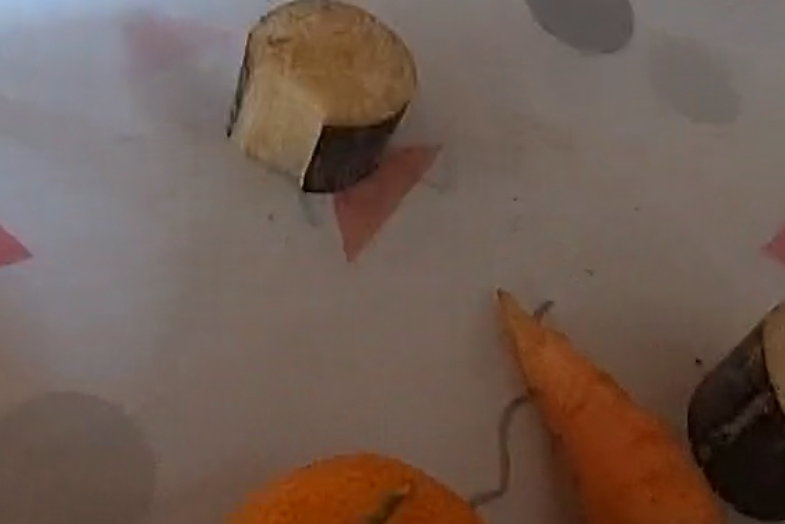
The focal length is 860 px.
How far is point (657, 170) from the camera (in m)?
0.186
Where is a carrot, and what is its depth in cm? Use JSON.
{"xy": [607, 449], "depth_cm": 13.5}
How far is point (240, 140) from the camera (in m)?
0.168
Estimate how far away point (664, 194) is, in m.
0.183
